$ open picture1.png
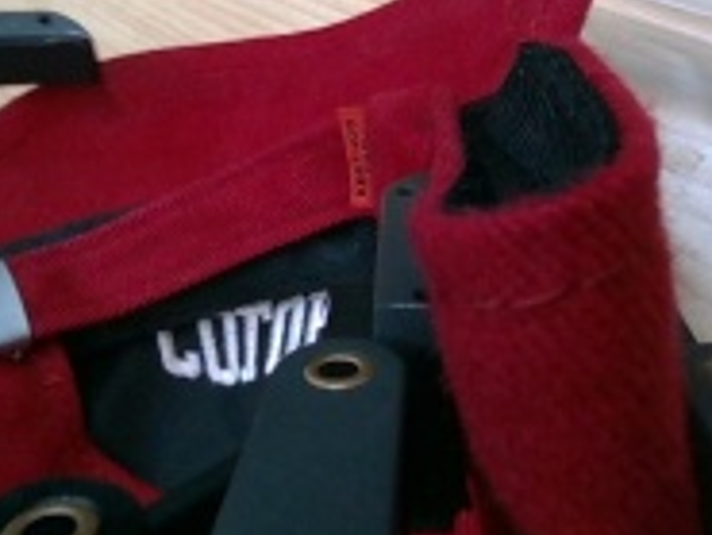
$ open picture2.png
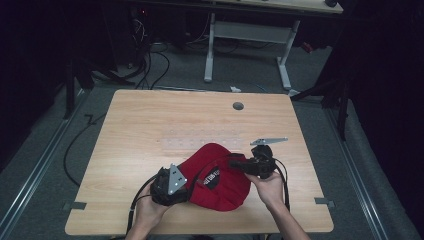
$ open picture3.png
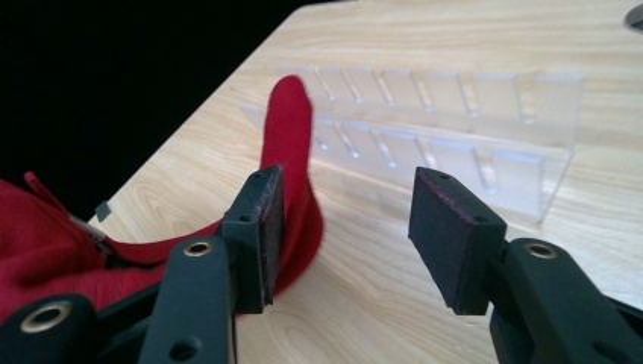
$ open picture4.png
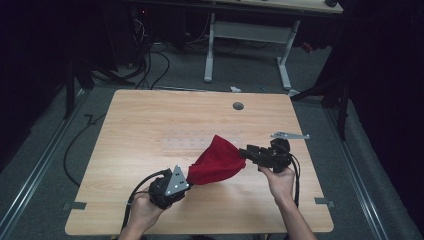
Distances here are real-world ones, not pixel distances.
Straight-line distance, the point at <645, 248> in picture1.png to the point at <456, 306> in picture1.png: 0.016 metres.
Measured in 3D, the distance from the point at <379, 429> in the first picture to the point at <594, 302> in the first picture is 0.021 metres.
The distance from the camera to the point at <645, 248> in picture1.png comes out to 0.064 metres.
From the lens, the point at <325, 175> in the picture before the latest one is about 0.336 metres away.
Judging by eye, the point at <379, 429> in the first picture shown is 0.071 metres from the camera.
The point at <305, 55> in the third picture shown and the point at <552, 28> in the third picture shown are 0.322 metres apart.
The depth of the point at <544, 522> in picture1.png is 0.068 metres.
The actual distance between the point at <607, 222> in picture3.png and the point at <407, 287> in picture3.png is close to 0.129 metres.
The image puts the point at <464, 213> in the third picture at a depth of 0.077 metres.
